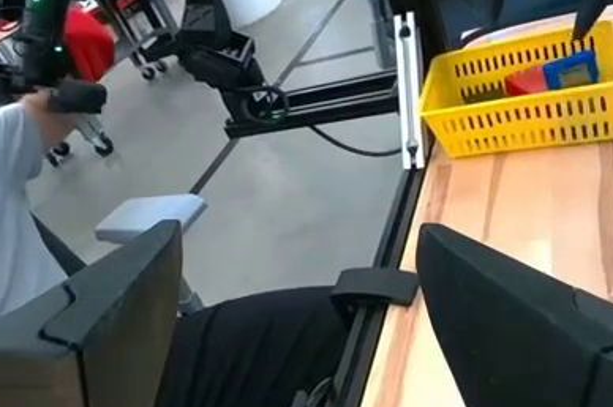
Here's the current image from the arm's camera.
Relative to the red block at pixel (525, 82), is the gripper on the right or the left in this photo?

left

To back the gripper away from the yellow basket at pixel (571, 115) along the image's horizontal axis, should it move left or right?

left

